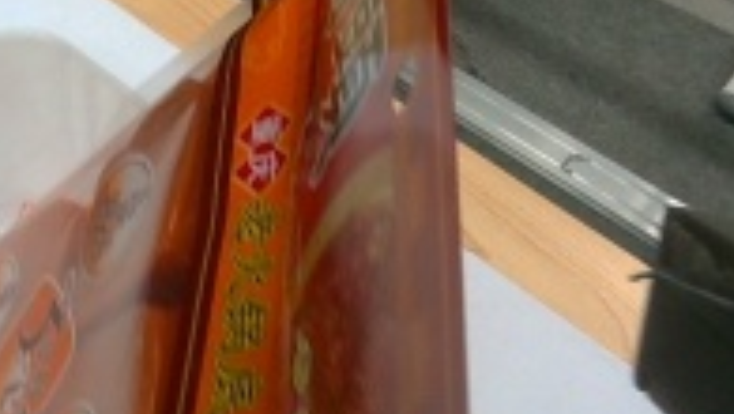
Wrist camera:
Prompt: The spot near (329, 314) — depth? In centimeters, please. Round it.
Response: 13

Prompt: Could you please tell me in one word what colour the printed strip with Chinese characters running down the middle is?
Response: Orange

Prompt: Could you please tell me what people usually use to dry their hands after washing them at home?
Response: A hand towel

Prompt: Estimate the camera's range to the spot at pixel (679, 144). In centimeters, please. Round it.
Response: 132

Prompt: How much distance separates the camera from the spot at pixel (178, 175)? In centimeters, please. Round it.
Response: 19

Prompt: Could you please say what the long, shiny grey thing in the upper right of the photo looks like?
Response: A metal rail or strip

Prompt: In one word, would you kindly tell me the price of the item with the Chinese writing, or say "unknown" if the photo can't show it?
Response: Unknown

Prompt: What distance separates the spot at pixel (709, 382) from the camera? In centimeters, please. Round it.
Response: 9

